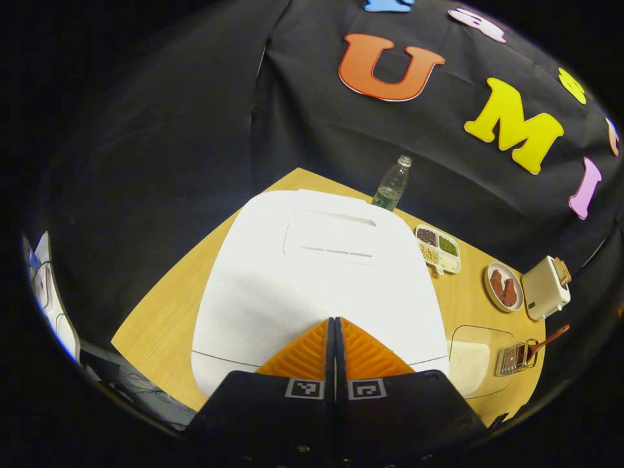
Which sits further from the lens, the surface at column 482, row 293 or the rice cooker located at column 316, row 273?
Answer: It would be the surface at column 482, row 293.
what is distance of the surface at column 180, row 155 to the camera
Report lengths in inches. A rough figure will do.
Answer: 20 in from the camera.
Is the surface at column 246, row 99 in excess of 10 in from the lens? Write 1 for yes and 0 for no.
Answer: 1
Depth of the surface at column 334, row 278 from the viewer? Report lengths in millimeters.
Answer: Approximately 178 mm.
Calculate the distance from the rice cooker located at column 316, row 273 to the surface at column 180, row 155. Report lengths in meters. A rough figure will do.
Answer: I'd say 0.61 m.
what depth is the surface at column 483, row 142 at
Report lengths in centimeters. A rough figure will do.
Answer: Approximately 40 cm.
